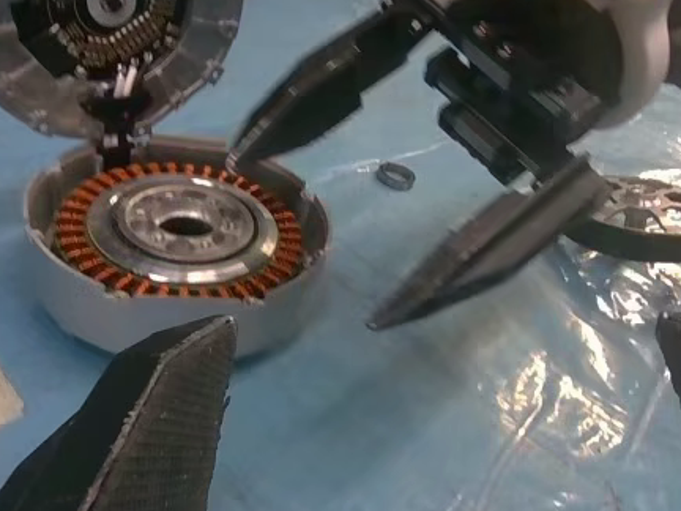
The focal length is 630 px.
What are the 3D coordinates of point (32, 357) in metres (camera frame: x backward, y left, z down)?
(-0.178, 0.086, 0.029)

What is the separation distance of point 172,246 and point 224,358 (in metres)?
0.096

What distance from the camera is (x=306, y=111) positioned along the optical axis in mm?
182

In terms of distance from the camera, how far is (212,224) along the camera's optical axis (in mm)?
203

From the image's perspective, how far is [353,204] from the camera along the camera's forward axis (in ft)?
0.915

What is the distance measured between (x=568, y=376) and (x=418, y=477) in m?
0.079

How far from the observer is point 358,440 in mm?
178

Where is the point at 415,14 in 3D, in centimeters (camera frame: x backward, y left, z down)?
(-18.1, -2.2, -7.0)

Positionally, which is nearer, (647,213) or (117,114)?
(117,114)

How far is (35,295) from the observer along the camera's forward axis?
0.648 ft

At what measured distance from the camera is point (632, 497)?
180 millimetres

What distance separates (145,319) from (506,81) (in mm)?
118

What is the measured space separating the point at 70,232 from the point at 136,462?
13.4 cm

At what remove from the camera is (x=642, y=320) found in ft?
0.845

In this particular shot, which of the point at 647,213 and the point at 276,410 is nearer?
the point at 276,410

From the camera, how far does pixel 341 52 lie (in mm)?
182

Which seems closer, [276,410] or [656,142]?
[276,410]
